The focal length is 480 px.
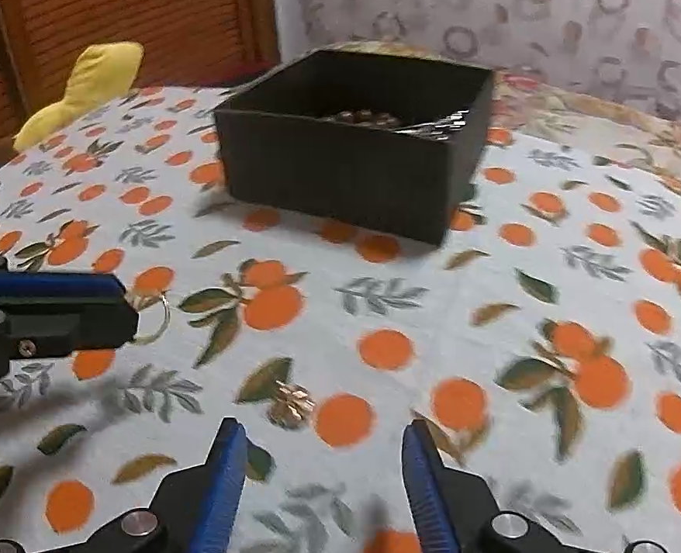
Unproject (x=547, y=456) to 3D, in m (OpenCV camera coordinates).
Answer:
(0.072, 0.060, 0.145)

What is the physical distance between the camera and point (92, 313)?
5.30 inches

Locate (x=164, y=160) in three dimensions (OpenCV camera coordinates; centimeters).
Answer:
(-12.6, -8.6, 32.4)

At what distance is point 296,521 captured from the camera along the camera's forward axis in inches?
5.27

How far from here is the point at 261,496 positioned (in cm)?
14.0

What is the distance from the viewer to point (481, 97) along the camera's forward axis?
0.778ft

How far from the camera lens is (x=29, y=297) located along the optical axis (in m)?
0.124

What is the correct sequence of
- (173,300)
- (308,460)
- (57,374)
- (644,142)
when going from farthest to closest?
(644,142) → (173,300) → (57,374) → (308,460)

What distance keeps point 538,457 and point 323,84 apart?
28.2 cm

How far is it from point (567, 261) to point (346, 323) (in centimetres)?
11.7

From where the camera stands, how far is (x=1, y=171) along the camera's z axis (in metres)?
0.353

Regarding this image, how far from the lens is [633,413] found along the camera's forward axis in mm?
154

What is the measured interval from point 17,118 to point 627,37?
205.3 centimetres

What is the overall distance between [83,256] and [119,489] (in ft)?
0.494

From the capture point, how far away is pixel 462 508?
0.082 meters

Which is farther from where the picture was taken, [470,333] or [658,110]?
[658,110]

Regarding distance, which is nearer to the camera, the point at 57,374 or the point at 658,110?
the point at 57,374
